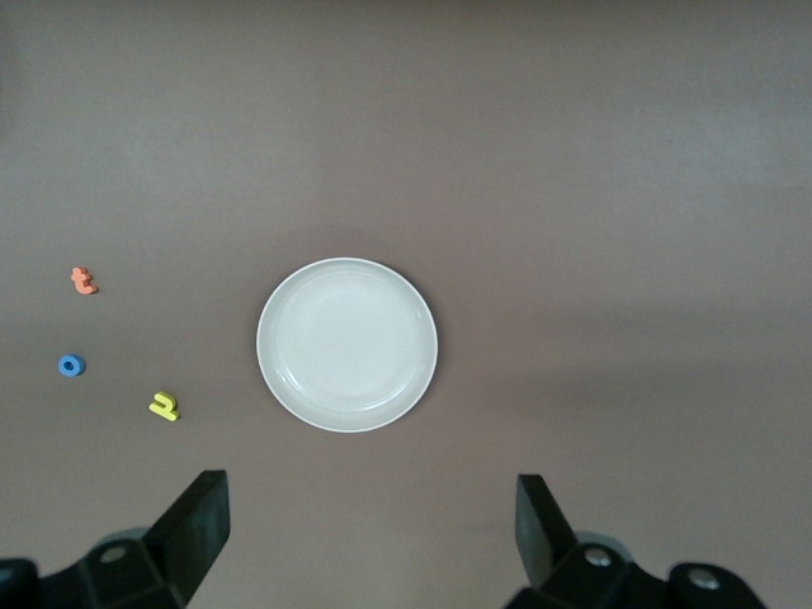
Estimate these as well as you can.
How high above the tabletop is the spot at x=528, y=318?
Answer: 0.0 cm
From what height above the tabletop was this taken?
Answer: 54.6 cm
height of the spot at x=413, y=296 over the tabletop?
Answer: 2.0 cm
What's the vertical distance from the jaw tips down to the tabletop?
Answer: 39.6 cm
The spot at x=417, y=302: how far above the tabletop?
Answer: 1.9 cm
